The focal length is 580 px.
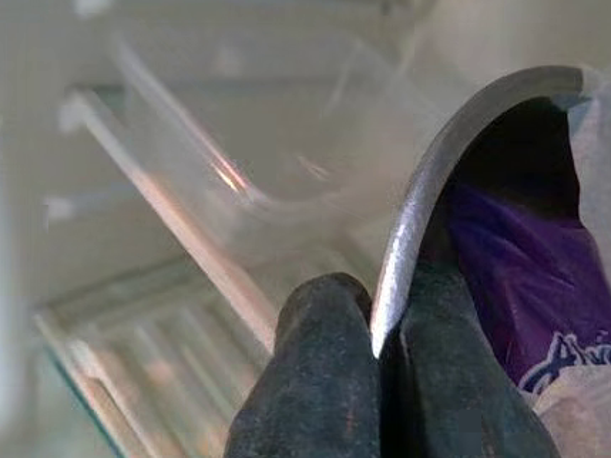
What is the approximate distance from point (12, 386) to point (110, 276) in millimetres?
111

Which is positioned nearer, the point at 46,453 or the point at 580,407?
the point at 580,407

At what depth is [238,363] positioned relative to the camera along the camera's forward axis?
37.2cm

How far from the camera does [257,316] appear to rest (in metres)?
0.210

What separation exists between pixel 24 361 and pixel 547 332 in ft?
1.220

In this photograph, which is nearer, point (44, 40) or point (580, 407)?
point (580, 407)

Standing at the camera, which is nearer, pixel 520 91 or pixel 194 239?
pixel 520 91

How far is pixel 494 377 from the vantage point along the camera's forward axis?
0.064m

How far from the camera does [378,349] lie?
0.240 ft

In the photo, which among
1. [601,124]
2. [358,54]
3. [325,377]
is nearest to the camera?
[325,377]

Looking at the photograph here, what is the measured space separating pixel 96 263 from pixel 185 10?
0.173 meters

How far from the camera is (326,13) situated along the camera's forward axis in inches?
12.98

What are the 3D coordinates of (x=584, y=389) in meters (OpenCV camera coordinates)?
(0.054, 0.031, 0.107)

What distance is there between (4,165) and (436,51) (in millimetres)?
274

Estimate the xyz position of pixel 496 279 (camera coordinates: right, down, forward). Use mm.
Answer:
(38, 10, 115)

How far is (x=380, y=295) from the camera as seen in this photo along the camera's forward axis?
0.260 feet

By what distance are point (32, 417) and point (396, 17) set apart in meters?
0.393

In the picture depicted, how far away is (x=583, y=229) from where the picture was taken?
11.9cm

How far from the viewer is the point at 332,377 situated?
0.063m

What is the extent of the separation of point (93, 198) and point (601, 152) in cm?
26.7

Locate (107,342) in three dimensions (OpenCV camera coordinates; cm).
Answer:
(-12.0, 6.9, 34.8)

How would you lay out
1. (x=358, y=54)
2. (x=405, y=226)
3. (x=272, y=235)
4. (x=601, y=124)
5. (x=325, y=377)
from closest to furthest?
(x=325, y=377) → (x=405, y=226) → (x=601, y=124) → (x=272, y=235) → (x=358, y=54)

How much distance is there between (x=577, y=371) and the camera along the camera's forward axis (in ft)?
0.355
